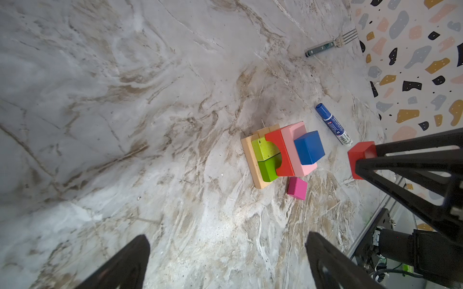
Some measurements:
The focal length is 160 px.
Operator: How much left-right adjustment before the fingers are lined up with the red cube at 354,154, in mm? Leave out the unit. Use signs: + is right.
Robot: +134
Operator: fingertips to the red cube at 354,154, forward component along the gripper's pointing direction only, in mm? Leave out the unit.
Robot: 90
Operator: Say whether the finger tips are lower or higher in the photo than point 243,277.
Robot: higher
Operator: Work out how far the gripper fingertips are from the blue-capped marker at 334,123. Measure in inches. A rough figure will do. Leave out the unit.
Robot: 14
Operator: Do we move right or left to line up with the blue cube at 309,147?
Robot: right
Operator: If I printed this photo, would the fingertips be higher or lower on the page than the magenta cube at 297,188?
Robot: lower
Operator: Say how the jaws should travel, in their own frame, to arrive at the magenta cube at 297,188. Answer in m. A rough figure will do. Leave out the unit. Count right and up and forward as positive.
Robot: +0.12, -0.09, +0.16
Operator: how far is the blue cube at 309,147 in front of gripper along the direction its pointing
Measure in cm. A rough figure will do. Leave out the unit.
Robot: 11
